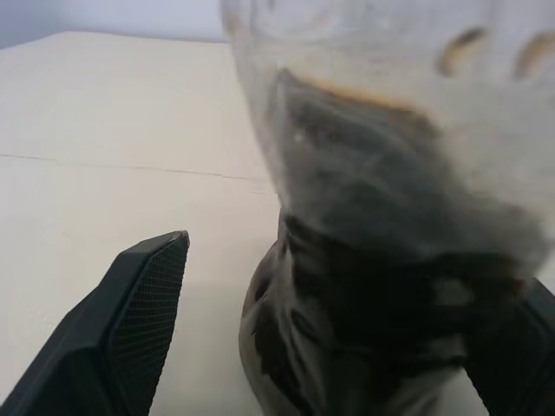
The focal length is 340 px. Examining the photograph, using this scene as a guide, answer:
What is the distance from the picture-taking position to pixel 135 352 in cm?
6.6

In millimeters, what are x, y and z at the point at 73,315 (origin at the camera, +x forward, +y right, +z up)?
(62, -38, -19)

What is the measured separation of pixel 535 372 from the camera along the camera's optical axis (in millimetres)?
63

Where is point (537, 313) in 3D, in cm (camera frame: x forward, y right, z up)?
(6.5, 5.0, -2.0)

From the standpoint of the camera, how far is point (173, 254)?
8.8 centimetres

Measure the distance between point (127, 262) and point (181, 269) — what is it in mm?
20

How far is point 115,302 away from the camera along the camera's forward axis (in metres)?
0.063

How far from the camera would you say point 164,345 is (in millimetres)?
79

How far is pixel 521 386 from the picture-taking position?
6.6 centimetres

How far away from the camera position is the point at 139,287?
6.8 centimetres

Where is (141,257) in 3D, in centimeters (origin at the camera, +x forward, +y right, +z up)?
(7.5, -3.0, -1.1)

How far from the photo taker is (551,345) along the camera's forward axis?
62 mm

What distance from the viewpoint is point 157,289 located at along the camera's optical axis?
0.252 ft
